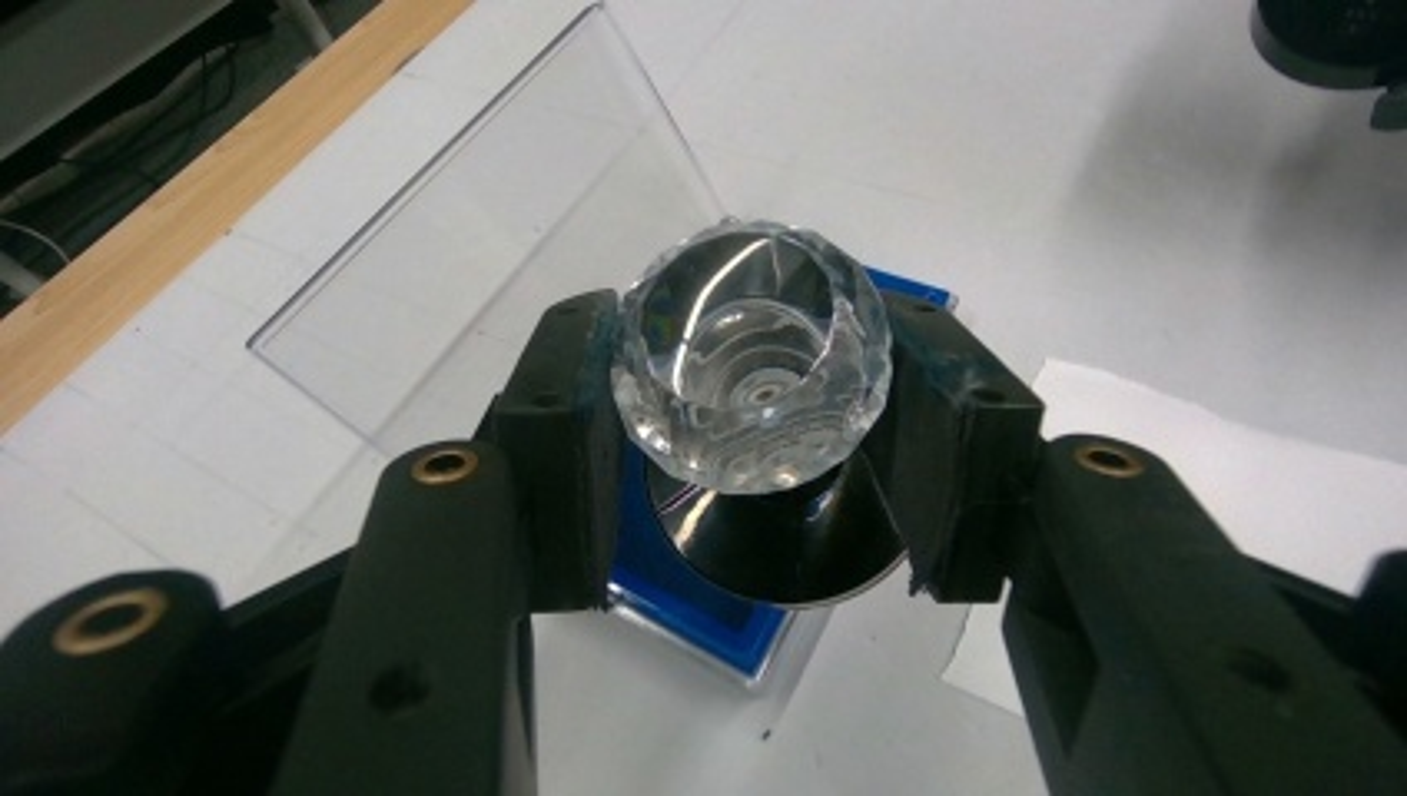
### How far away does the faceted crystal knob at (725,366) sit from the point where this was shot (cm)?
Approx. 9.7 cm

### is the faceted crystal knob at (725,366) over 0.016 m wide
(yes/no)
Yes

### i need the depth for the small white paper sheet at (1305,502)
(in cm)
Approx. 19.4 cm

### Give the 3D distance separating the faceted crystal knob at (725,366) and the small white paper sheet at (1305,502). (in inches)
Approx. 7.5 in

